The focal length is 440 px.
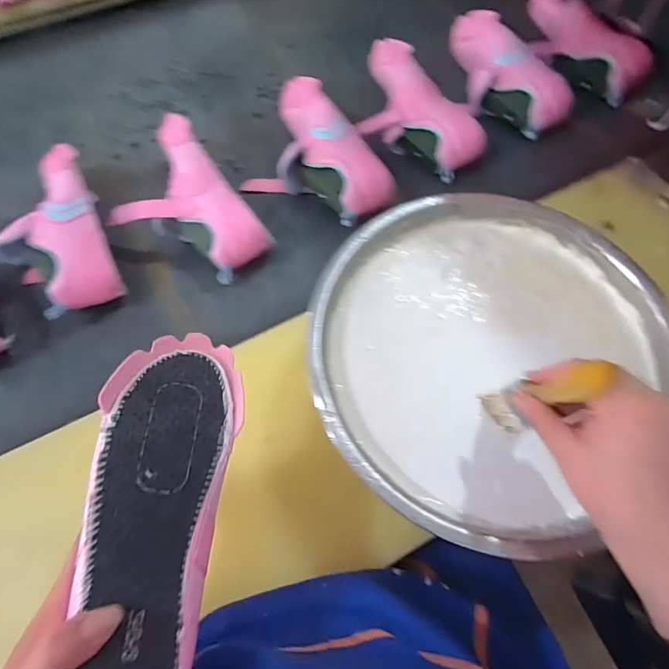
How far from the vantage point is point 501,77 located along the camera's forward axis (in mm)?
674

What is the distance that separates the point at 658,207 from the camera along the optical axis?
594 millimetres

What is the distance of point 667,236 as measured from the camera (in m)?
0.574

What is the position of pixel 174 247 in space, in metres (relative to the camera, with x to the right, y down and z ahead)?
(-0.215, -0.117, 0.581)

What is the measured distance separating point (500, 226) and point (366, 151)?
0.740ft

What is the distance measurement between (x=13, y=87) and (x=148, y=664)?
88.4 centimetres

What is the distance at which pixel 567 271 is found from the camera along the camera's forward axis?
45.8cm

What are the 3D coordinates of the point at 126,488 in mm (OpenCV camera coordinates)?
(-127, 94, 268)

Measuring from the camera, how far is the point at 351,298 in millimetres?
437

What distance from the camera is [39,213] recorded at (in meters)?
0.537

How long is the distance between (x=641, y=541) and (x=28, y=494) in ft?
1.718

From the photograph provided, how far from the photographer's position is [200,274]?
58.7 cm

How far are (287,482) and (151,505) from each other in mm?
184

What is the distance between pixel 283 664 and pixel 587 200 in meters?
0.633

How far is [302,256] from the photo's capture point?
0.587 metres

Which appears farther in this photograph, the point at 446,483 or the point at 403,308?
the point at 403,308

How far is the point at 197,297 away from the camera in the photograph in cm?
57.4

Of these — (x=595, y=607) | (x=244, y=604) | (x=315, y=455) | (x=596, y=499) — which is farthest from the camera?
(x=315, y=455)

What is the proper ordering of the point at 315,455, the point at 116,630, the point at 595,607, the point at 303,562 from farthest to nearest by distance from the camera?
the point at 315,455 → the point at 303,562 → the point at 595,607 → the point at 116,630

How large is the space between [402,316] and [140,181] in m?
0.476

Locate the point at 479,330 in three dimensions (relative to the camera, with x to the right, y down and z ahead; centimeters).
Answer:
(14.0, -0.5, 42.5)

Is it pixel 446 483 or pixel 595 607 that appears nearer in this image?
pixel 595 607
